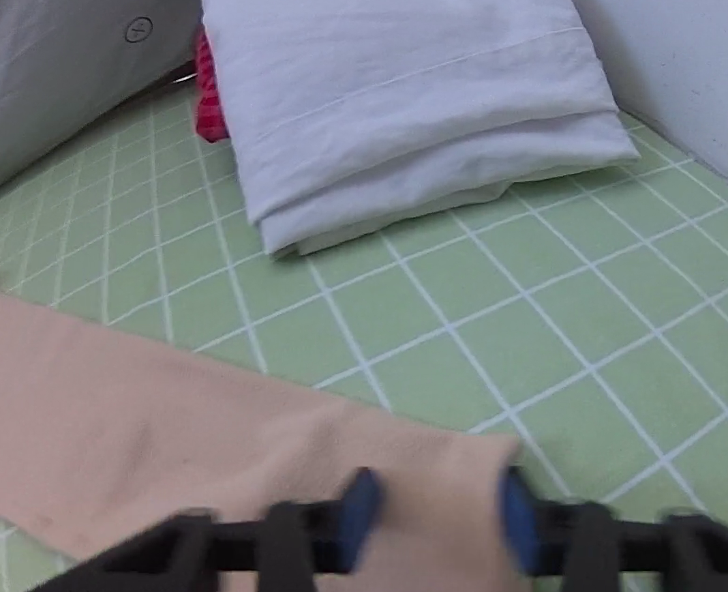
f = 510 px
(1) By what amount is point (91, 209) deeper than point (54, 312)? Answer in a sentence.
Solution: The distance from the camera to point (91, 209) minus the distance to point (54, 312) comes out to 7.5cm.
(2) By what amount is point (604, 482) deeper than point (107, 578)? Answer in a sentence.
Solution: The distance from the camera to point (604, 482) minus the distance to point (107, 578) comes out to 8.5cm.
(3) By what amount is point (405, 152) deeper than point (679, 348)? Answer in a sentence.
Solution: The distance from the camera to point (405, 152) minus the distance to point (679, 348) comes out to 5.8cm.
(4) Estimate, in the real 3D scene, the distance from point (679, 348) to point (54, 312). Answer in a sentence.
Solution: Measured point to point, point (679, 348) and point (54, 312) are 32.1cm apart.
(5) I need the actual distance from point (604, 482) to point (107, 578), not the on-screen one. Answer in a sentence.
Solution: Measured point to point, point (604, 482) and point (107, 578) are 14.7cm apart.
(6) What's the length of the vector from point (405, 152) to point (234, 13)? Answer in a sentence.
Solution: Point (405, 152) and point (234, 13) sit about 14.2cm from each other.
